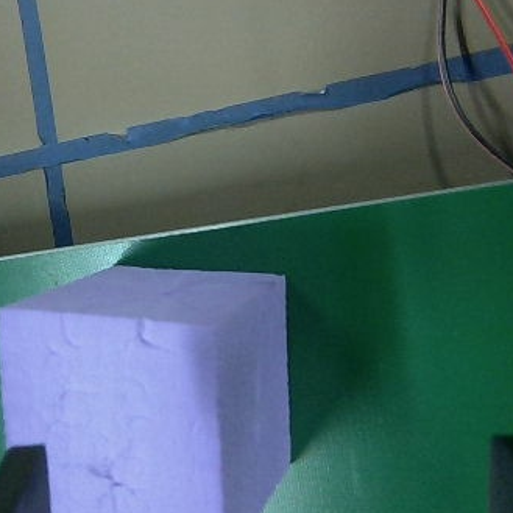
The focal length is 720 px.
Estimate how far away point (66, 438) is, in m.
0.194
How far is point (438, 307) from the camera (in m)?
0.201
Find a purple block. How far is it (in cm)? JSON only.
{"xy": [147, 375], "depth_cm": 18.2}
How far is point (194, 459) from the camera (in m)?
0.178
